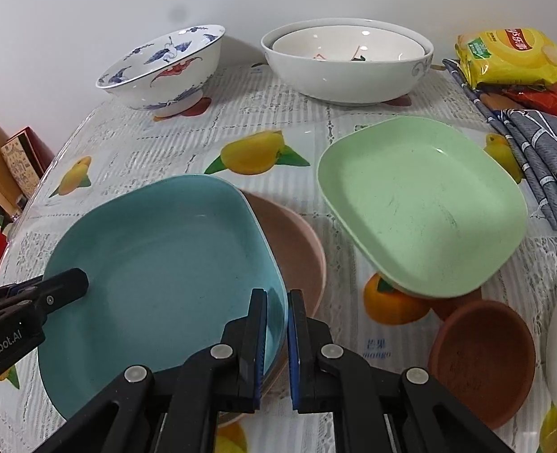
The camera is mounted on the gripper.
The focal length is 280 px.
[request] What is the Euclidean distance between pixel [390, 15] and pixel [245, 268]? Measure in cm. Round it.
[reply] Looks like 41 cm.
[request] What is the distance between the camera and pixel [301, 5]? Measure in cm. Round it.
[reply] That's 30 cm.
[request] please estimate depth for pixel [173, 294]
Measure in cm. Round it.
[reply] That's 15 cm.
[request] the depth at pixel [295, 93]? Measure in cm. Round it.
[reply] Estimated at 31 cm.
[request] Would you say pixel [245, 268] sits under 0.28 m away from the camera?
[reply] Yes.
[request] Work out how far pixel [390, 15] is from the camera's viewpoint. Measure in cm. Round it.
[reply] Pixel [390, 15] sits about 30 cm away.
